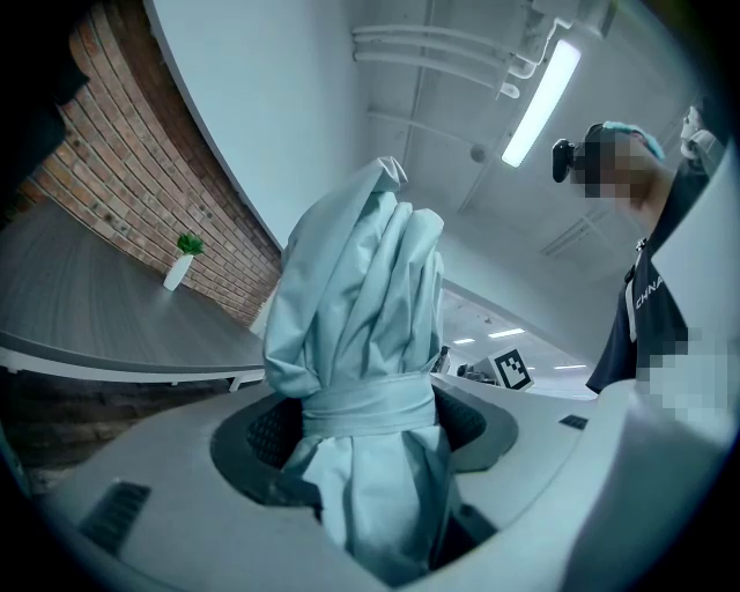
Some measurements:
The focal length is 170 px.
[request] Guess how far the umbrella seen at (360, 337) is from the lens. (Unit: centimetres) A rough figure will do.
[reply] 8 cm.
